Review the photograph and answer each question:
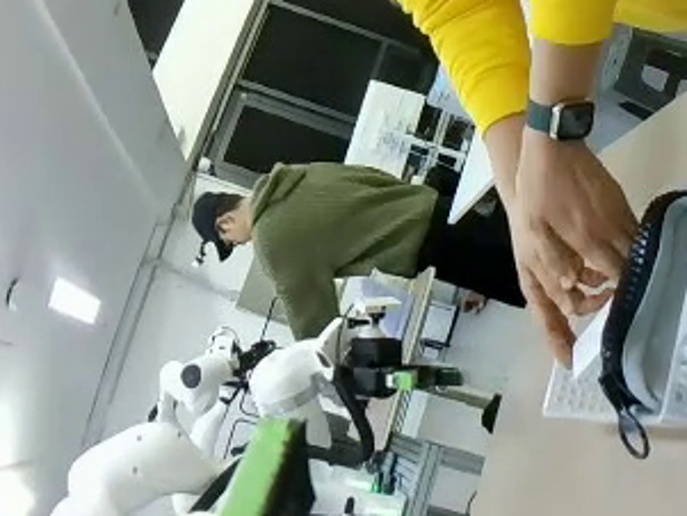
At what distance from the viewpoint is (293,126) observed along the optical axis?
5.60m

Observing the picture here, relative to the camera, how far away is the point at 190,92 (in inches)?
218.40

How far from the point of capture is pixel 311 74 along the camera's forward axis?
539.1 centimetres

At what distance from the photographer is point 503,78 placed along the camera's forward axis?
2.947 ft

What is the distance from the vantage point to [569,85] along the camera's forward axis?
673 millimetres

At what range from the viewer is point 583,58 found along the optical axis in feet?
2.16

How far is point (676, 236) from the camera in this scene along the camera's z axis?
64.1cm

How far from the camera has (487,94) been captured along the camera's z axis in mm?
906
